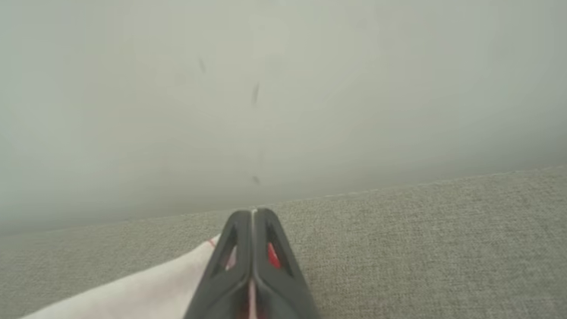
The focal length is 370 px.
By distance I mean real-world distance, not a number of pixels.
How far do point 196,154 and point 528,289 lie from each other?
29.1 cm

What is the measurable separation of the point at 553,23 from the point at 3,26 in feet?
1.34

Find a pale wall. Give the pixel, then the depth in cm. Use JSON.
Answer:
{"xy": [265, 23], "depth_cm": 28.3}

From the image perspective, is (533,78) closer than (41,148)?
Yes

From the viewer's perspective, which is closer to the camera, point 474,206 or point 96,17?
point 474,206

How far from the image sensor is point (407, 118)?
31.7 cm

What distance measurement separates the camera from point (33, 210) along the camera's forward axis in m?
0.43

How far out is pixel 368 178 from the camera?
35.5 centimetres

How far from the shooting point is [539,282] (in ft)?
0.41

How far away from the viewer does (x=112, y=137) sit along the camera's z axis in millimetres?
355

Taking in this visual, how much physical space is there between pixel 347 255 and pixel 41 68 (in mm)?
309

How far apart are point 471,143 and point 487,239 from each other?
0.648 ft

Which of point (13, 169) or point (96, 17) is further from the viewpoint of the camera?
point (13, 169)

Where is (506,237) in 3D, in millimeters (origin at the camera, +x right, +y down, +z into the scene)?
(88, 31, 146)

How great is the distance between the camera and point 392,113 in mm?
316

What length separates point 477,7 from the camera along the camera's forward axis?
0.868 feet

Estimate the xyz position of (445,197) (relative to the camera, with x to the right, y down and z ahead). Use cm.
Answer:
(7.5, 1.8, 17.4)

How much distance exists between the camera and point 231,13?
0.28 metres
